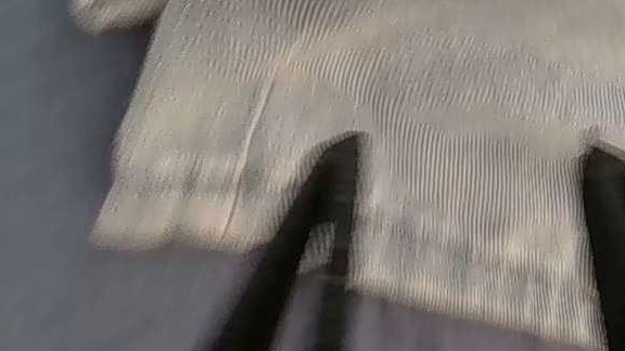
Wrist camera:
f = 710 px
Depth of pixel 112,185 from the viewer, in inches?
Somewhere near 6.4 inches.
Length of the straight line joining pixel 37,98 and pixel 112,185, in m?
They're about 0.024 meters apart.
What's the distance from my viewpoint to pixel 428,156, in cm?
About 18.4 centimeters from the camera.
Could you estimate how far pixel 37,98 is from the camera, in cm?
About 15.4 centimeters.
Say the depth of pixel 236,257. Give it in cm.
About 17.7 centimeters from the camera.
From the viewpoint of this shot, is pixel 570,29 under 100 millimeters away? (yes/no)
No
